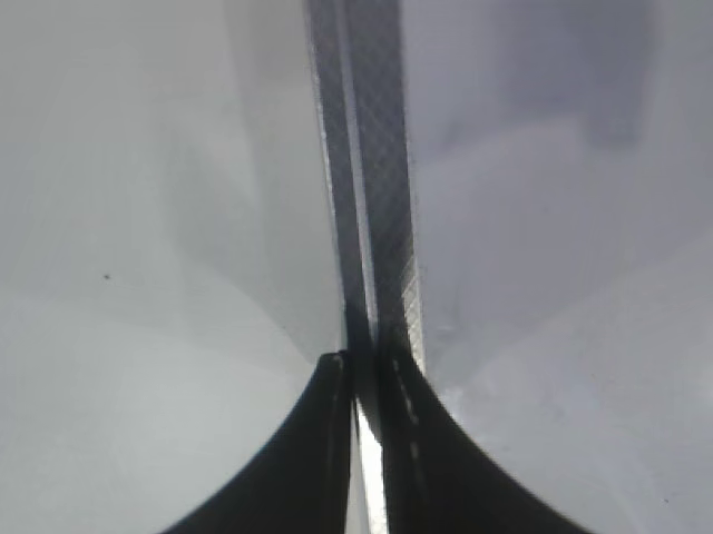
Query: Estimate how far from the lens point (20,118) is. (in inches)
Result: Estimated at 4.3 inches.
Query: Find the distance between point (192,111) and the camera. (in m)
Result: 0.109 metres from the camera.
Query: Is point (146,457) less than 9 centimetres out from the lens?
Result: no
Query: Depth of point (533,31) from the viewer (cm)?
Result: 10.1 centimetres.
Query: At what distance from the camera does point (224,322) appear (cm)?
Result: I'd estimate 12.6 centimetres.
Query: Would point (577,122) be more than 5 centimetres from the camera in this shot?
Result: yes
